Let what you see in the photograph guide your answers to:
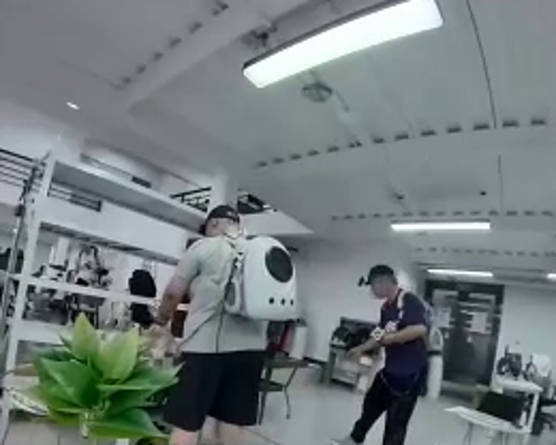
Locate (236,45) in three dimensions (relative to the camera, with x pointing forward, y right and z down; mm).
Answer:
(2287, -245, -1287)

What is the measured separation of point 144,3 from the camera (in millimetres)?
1887

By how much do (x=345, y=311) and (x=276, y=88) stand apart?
396.8 cm

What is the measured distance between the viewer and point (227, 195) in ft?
12.336

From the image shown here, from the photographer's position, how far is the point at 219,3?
76.42 inches

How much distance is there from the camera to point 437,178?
148.49 inches

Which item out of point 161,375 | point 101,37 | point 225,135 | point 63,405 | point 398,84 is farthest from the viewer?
point 225,135

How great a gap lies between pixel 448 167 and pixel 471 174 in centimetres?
29.7

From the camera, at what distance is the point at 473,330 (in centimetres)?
583.9

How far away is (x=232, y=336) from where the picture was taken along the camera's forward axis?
5.110 ft

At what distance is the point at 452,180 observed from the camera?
375.8 centimetres

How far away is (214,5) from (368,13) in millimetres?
985

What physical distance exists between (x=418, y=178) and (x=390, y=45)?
1990mm

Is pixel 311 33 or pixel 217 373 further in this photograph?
pixel 311 33

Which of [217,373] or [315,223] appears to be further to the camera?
[315,223]

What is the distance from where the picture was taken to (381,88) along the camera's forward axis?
8.571 ft

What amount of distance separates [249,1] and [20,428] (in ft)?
9.875

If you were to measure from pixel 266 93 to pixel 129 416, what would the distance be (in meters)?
2.884

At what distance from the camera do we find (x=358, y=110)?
291.9 centimetres

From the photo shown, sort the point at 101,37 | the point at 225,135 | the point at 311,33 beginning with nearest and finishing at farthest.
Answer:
the point at 311,33
the point at 101,37
the point at 225,135

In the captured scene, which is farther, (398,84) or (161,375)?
(398,84)

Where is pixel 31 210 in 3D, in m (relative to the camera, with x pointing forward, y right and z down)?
(1.913, -1.758, -0.161)

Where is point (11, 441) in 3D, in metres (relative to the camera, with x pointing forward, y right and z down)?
(1.109, -1.433, 1.205)
